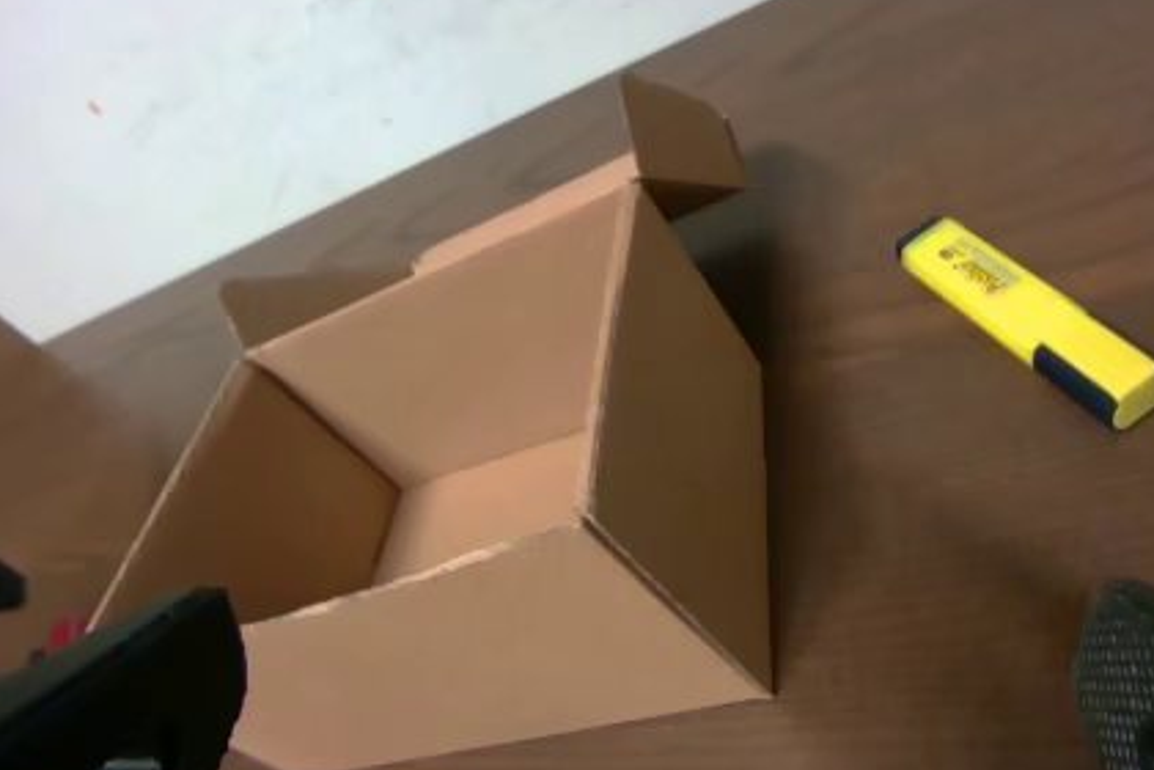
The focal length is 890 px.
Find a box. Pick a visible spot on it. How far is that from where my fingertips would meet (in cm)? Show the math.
Where the fingertips would meet: pixel (646, 651), depth: about 9.5 cm
Box: pixel (465, 501), depth: about 39.2 cm
Forward = object depth - fingertip depth = 39.2 - 9.5 = 29.7 cm
Right of the fingertips: about -8.0 cm
Down from the fingertips: about 4.3 cm
Straight-line distance = sqrt(forward^2 + right^2 + down^2) = sqrt(29.7^2 + (-8.0)^2 + 4.3^2) = 31.1 cm
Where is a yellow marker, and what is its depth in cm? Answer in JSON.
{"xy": [1111, 378], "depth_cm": 25.0}
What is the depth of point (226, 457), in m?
0.340
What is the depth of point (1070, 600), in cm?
23.0
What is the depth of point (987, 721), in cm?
22.0
